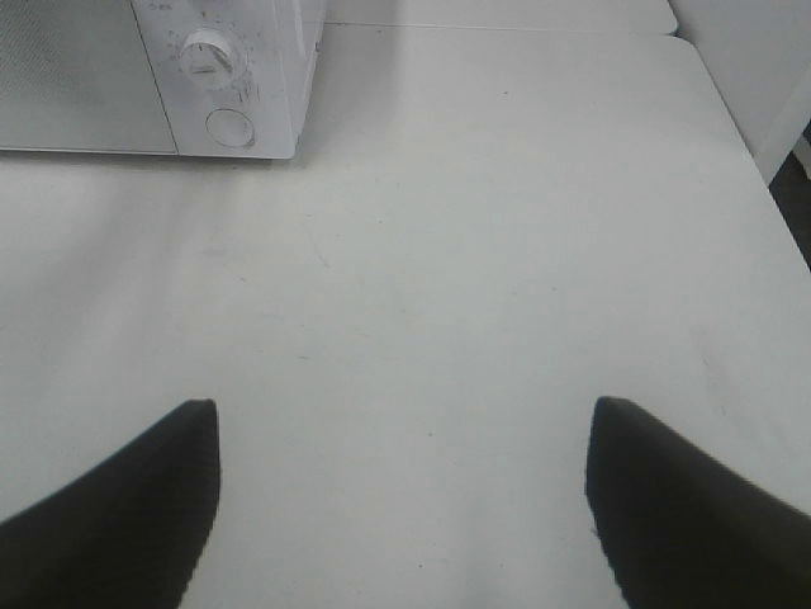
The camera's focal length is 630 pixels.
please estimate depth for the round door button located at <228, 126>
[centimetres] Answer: 49.0 cm
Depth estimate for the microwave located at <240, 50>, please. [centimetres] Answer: 44.0 cm
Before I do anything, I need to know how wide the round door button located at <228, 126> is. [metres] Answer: 0.035 m
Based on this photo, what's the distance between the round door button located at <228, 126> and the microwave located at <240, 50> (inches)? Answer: 2.7 in
